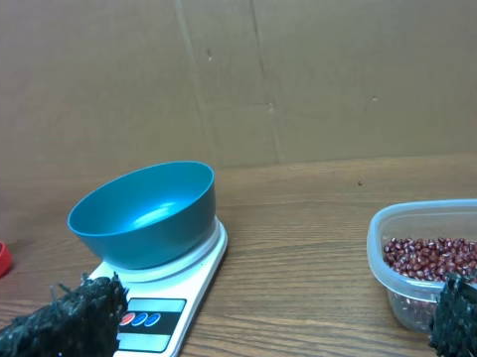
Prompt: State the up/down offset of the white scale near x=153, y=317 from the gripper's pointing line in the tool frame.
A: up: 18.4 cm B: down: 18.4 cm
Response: B: down: 18.4 cm

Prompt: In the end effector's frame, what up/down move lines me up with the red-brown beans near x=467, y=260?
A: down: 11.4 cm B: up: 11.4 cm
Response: A: down: 11.4 cm

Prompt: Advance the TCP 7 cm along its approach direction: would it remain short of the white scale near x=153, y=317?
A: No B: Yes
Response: B: Yes

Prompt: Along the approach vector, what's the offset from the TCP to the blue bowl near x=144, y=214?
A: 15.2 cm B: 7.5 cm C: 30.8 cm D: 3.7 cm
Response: C: 30.8 cm

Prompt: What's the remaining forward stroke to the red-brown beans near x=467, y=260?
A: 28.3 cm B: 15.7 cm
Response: B: 15.7 cm

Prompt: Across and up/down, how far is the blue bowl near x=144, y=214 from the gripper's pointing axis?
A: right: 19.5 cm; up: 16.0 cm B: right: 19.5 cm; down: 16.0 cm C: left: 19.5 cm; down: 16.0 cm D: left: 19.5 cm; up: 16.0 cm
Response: C: left: 19.5 cm; down: 16.0 cm

